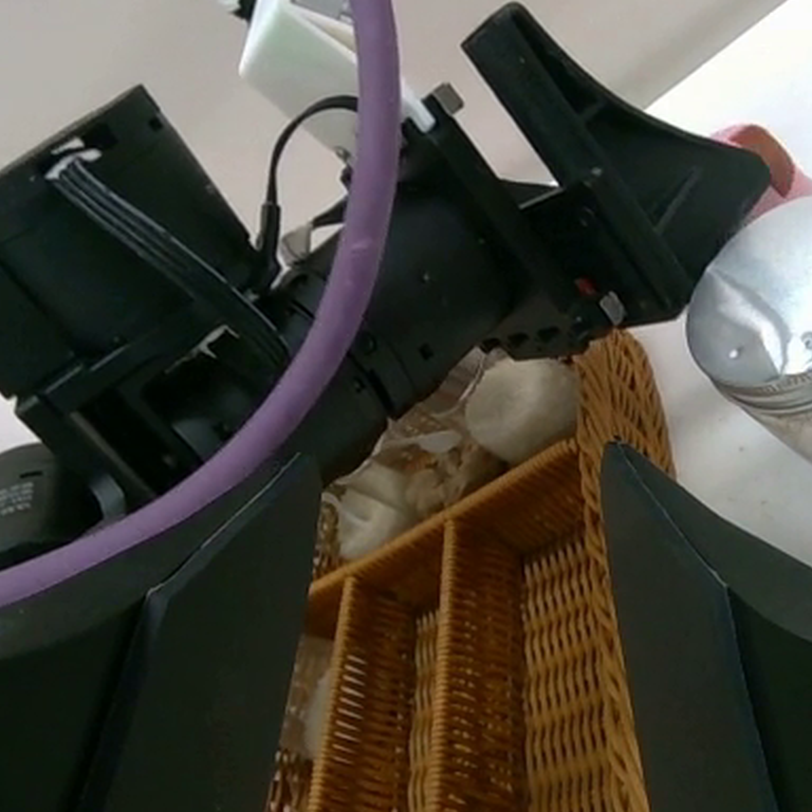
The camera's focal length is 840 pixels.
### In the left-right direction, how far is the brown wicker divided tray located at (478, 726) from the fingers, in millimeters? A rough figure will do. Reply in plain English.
Should be 2 mm to the right.

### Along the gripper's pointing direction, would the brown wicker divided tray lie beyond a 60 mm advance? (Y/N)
N

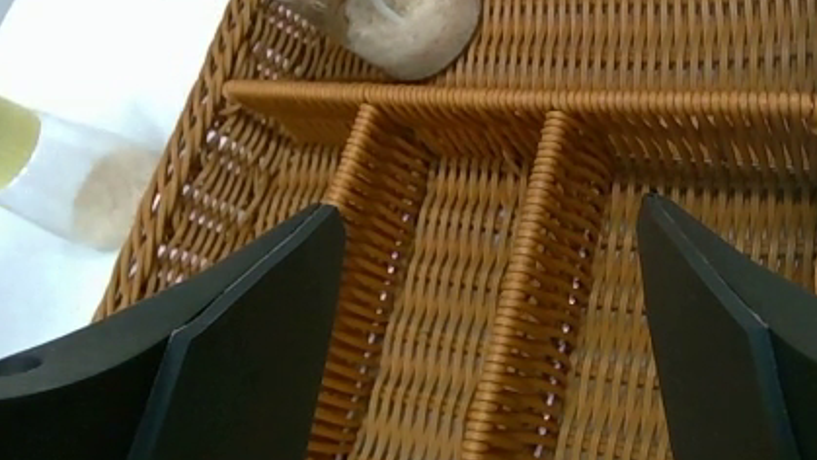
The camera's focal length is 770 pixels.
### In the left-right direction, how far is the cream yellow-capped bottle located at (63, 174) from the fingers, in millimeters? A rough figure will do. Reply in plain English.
Should be 220 mm to the left.

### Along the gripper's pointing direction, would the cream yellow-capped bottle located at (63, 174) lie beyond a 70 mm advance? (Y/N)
Y

